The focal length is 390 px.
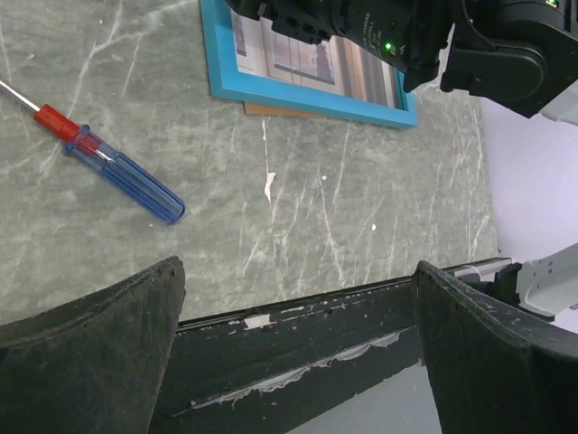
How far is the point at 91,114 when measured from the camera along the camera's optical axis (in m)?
0.305

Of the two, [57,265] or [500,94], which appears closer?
[500,94]

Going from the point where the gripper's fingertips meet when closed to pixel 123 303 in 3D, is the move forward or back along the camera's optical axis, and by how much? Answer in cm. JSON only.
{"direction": "back", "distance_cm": 4.6}

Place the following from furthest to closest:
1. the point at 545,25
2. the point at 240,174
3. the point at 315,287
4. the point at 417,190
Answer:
the point at 417,190
the point at 315,287
the point at 240,174
the point at 545,25

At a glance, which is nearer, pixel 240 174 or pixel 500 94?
pixel 500 94

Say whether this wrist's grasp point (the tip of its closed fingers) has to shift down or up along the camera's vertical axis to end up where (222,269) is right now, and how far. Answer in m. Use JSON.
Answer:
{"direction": "down", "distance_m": 0.030}

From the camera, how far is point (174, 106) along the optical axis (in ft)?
1.149

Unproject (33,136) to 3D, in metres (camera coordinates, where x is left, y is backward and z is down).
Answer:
(0.175, -0.279, -0.055)

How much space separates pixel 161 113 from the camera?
34.1cm

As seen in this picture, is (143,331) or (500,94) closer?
(143,331)

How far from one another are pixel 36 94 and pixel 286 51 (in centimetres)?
25.6

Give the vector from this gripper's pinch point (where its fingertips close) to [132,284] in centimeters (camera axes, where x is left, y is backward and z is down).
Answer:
(4.8, 3.6, 0.1)

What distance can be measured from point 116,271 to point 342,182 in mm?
282

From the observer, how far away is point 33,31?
0.286 m

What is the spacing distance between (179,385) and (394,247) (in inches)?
13.30

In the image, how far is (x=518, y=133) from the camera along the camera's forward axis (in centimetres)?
80.0

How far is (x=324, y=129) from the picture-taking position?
1.555 ft

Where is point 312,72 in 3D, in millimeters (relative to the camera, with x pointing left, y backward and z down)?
(-29, -467, -173)

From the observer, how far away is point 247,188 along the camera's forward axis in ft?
1.279

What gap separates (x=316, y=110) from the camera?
0.447 metres

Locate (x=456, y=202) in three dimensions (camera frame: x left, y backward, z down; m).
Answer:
(-0.304, -0.686, -0.025)

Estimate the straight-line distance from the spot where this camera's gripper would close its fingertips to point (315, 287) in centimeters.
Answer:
29.4

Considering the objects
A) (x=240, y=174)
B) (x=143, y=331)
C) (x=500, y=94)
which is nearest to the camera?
(x=143, y=331)

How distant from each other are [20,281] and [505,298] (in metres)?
0.557

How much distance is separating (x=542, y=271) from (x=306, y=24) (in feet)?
1.354

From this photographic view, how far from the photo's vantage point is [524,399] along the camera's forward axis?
0.067 metres

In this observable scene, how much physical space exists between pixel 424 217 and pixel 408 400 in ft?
0.885
